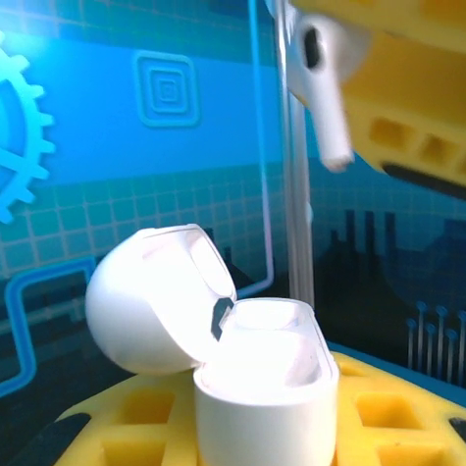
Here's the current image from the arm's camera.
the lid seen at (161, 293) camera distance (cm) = 6
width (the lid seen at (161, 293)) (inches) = 1
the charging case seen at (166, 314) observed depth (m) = 0.06
